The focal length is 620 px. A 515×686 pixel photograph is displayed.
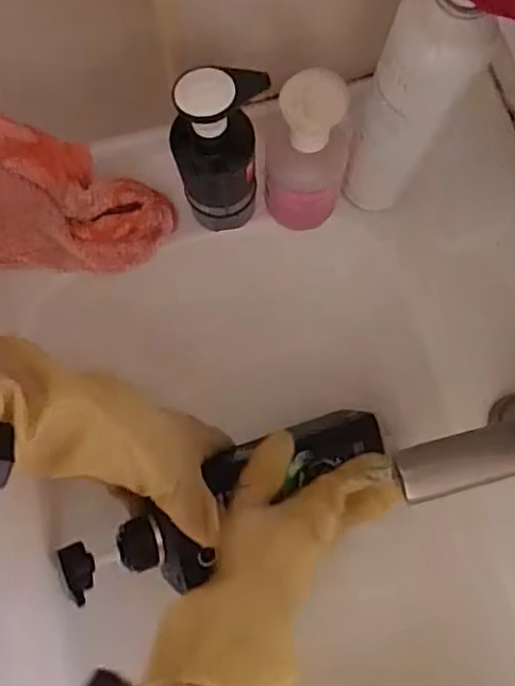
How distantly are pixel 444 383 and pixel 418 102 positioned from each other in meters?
0.250

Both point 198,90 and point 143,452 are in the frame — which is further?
point 143,452

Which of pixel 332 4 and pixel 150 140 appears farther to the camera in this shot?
pixel 150 140

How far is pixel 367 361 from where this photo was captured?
1.754ft

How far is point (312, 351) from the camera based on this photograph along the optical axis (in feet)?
1.791

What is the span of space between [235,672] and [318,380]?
250mm

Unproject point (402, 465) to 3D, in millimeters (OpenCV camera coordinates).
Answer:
(79, 66, 341)

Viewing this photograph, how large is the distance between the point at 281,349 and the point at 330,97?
0.814ft

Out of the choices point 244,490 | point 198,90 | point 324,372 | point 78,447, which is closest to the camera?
point 198,90

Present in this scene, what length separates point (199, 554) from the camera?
45.4cm

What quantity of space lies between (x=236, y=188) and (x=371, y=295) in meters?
0.168

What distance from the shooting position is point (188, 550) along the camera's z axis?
17.97 inches

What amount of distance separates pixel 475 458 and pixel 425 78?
0.212 metres

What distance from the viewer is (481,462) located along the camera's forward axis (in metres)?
0.338

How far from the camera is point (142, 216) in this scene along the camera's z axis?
455mm

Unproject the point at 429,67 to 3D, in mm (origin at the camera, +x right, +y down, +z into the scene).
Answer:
(93, -149, 315)

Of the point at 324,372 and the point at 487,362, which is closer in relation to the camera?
the point at 487,362

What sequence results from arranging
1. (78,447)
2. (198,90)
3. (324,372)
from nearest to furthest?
(198,90)
(78,447)
(324,372)

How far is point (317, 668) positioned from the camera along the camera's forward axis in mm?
591

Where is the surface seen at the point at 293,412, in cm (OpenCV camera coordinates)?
(3.2, 6.0, 55.5)

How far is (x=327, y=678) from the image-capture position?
580 mm

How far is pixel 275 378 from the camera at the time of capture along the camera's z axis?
1.820 feet

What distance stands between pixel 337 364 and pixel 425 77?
0.276 meters
